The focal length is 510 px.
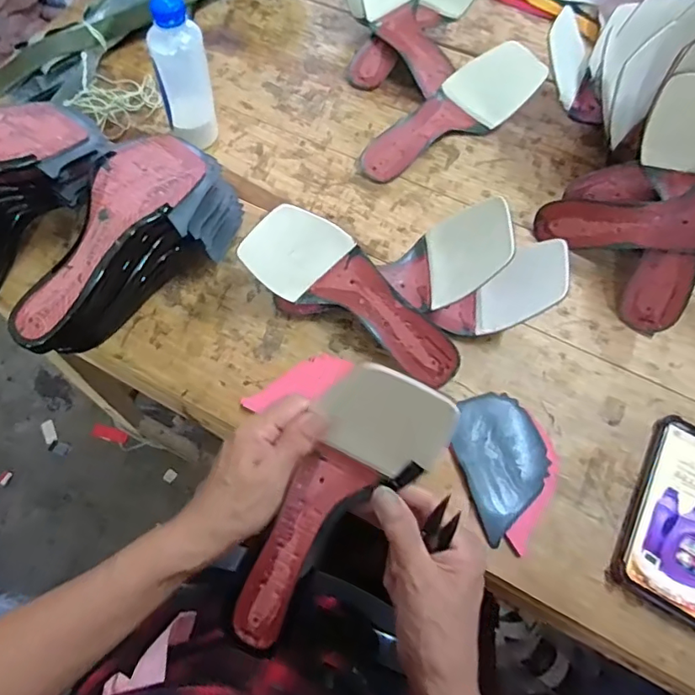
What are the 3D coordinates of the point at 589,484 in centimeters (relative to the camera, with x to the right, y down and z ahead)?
(21.2, 12.0, 50.8)

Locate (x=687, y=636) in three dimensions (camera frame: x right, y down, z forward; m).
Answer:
(0.263, 0.226, 0.467)

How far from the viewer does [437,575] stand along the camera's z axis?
351mm

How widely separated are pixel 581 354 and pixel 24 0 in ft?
6.101

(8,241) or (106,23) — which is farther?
(106,23)

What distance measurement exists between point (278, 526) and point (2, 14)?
71.65 inches

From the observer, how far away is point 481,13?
76.4 centimetres

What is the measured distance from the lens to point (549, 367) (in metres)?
0.547

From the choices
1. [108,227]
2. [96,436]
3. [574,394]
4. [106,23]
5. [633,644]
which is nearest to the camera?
[108,227]

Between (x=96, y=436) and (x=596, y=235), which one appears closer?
(x=596, y=235)

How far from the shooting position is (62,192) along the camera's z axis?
0.459 meters

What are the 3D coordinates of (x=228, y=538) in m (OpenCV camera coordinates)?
(-0.081, 0.125, 0.343)

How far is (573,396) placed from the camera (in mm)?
540

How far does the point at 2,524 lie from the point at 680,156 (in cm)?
127.3

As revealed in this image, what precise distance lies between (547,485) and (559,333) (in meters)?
0.159

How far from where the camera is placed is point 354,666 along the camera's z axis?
0.541 meters

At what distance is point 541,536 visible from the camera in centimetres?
48.3

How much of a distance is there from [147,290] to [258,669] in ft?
1.188

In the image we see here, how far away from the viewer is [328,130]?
2.101 feet

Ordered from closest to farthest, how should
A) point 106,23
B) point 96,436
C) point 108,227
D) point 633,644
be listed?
point 108,227 < point 633,644 < point 106,23 < point 96,436

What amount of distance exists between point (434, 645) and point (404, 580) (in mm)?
38

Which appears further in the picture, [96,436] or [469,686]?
[96,436]

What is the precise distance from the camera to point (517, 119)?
667 mm
